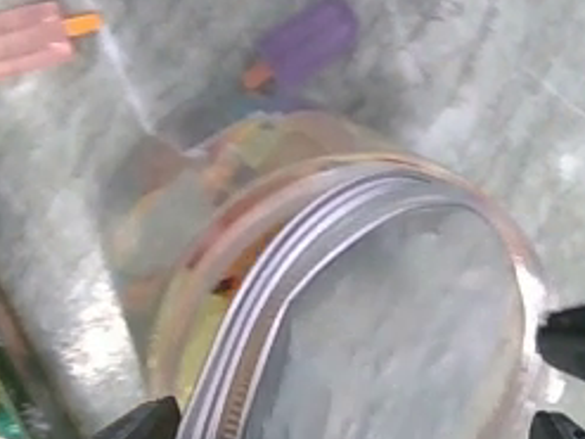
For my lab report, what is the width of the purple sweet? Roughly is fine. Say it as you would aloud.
sixteen millimetres

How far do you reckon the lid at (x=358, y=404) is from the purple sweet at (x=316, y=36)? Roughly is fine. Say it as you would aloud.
one hundred thirty-seven millimetres

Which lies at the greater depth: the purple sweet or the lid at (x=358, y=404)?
the purple sweet

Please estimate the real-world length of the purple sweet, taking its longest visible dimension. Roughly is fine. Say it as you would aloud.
twenty-eight millimetres

